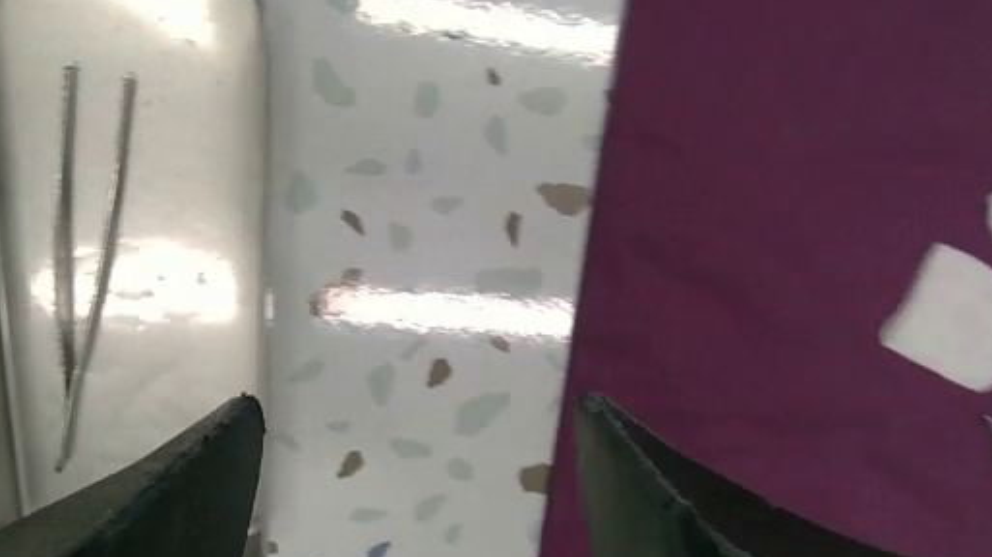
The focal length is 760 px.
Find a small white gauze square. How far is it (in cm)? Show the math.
Location: (962, 322)
Endpoints: (935, 371), (991, 269)
Size in pixels = √((991 − 935)² + (371 − 269)²) = 116 px
True size ≈ 4.9 cm
Distance = focal length × true size / size in pixels = 760 × 4.9 / 116 = 32.1 cm
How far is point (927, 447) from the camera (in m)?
0.337
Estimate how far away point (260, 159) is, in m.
0.248
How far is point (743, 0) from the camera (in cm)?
26.5
